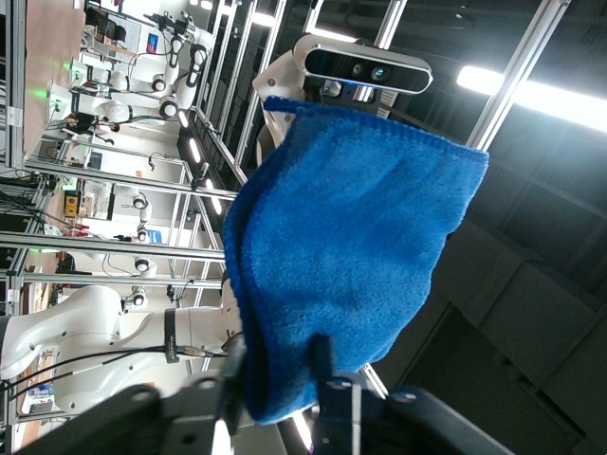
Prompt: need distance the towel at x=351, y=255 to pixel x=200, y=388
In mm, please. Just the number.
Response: 75

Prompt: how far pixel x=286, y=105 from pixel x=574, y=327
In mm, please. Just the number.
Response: 2348

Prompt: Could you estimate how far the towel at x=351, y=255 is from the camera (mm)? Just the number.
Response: 152

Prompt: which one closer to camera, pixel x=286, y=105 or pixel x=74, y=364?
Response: pixel x=286, y=105

